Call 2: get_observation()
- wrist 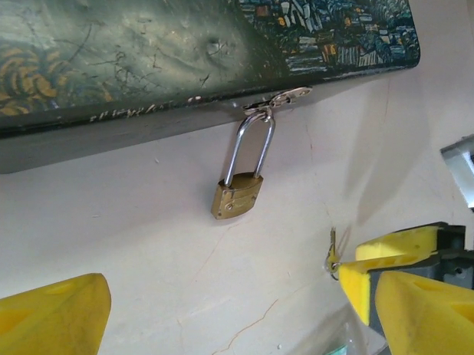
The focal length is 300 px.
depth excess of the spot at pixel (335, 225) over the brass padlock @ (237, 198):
3.1 in
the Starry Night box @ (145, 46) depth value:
3.5 in
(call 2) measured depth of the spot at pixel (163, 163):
7.0 in
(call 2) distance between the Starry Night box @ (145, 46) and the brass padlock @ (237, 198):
4.3 in
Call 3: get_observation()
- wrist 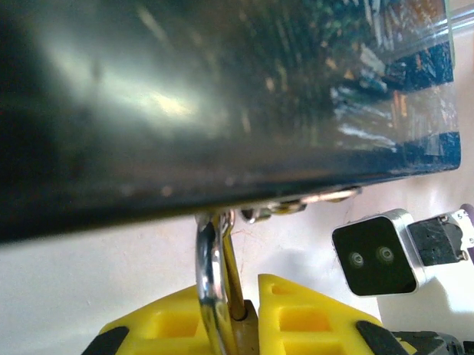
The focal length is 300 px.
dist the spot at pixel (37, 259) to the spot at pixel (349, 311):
3.4 in
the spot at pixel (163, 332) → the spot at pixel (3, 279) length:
2.1 in
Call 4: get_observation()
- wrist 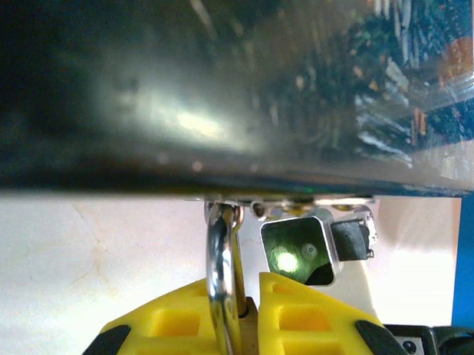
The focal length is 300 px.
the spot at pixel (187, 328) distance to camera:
2.6 in
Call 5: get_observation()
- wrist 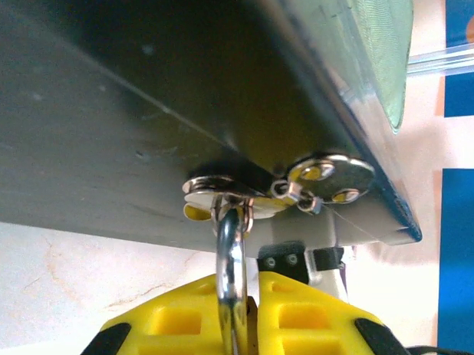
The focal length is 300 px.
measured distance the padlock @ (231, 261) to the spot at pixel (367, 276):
24.6 in
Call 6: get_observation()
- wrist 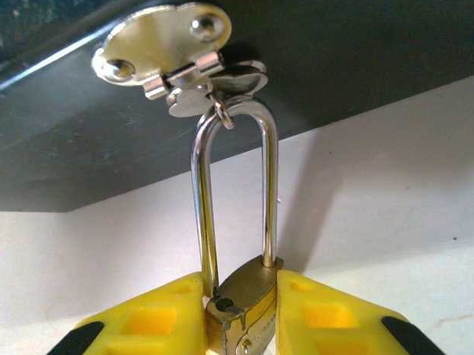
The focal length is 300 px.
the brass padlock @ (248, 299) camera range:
3.3 in
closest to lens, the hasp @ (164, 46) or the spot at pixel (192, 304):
the hasp @ (164, 46)
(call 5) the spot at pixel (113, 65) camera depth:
1.5 in
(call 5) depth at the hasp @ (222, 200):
2.7 in
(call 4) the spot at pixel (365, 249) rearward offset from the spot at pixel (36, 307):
2.4 in
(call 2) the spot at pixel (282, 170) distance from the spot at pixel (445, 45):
15.5 in
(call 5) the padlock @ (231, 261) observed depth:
2.4 in
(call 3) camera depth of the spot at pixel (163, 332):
2.5 in
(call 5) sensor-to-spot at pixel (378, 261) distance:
23.5 in
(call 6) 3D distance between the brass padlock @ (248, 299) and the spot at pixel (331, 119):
2.7 in
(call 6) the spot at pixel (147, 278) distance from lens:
5.2 in
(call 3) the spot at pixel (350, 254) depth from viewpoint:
7.0 in
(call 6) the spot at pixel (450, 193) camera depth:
3.9 in
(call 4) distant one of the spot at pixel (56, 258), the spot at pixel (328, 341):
the spot at pixel (56, 258)
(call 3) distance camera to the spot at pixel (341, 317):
2.5 in
